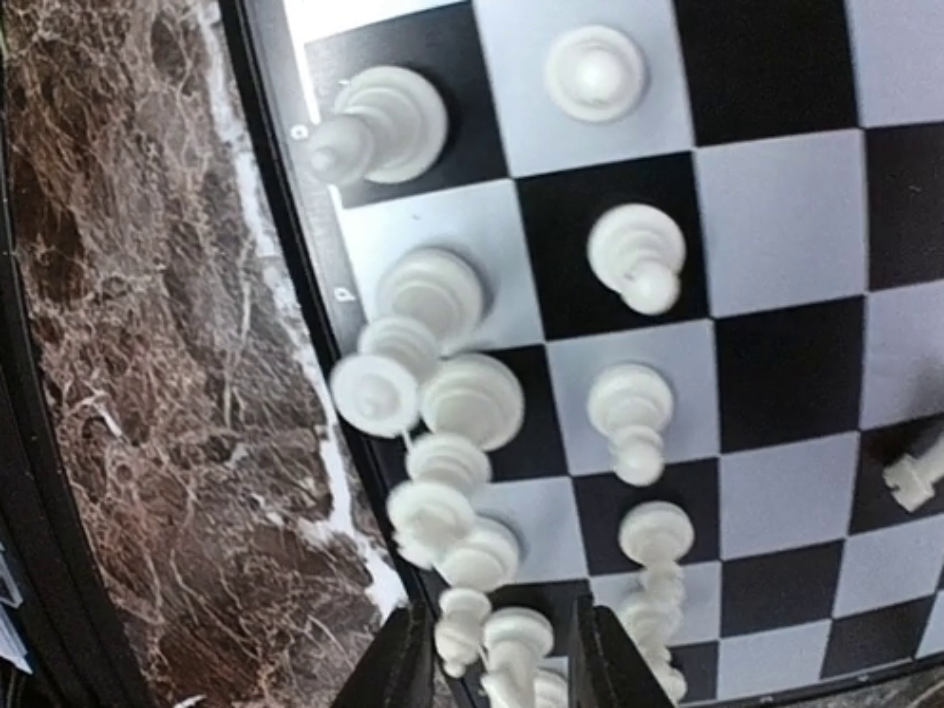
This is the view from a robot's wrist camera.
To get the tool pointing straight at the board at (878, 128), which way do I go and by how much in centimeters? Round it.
right 7 cm, up 7 cm
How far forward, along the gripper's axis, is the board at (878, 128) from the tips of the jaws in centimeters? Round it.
approx. 4 cm
